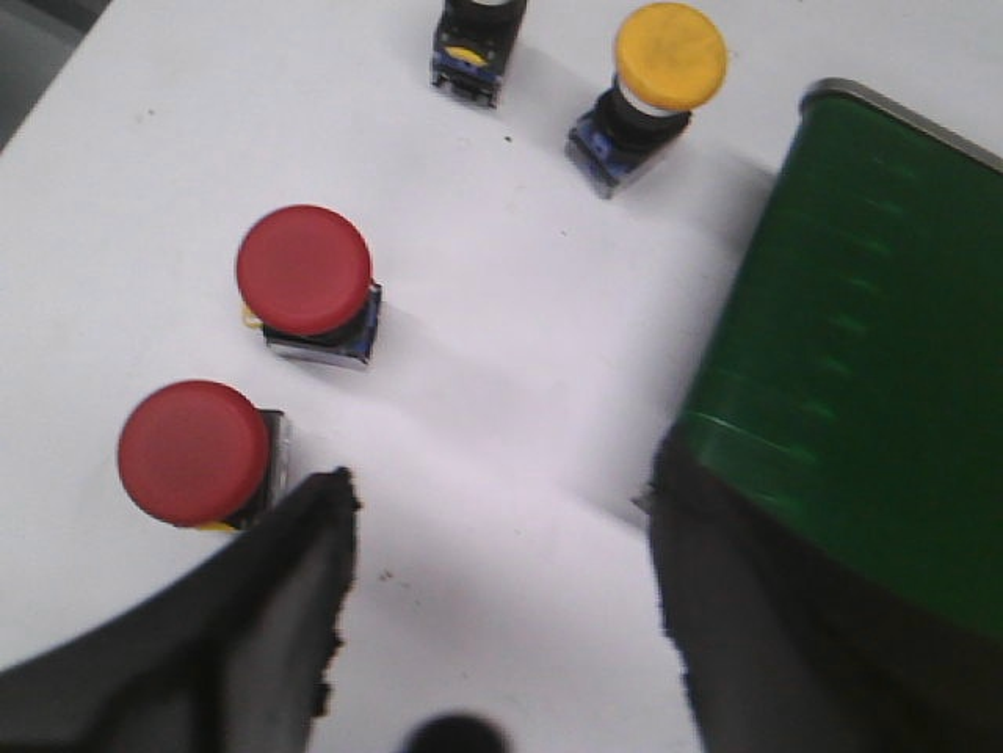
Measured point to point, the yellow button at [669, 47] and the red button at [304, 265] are 139 millimeters apart.
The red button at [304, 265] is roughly 37 millimeters across.
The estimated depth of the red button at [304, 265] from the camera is 221 millimeters.
